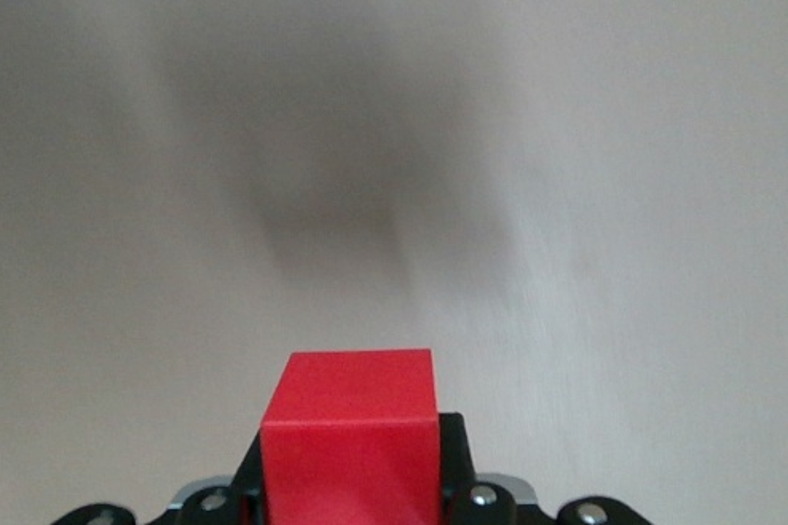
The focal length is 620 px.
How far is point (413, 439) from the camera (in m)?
0.120
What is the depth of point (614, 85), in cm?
23.4
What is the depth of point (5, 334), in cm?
26.2
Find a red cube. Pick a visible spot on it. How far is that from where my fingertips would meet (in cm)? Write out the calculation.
Where the fingertips would meet: at (363, 446), depth ≈ 16.4 cm
Red cube: at (348, 434), depth ≈ 11.9 cm
Ahead = object depth − fingertip depth = 11.9 − 16.4 = -4.5 cm
Right of the fingertips ≈ 0.0 cm
Down from the fingertips ≈ -1.8 cm
Distance = √(ahead² + right² + down²) = √((-4.5)² + 0.0² + (-1.8)²) = 4.8 cm
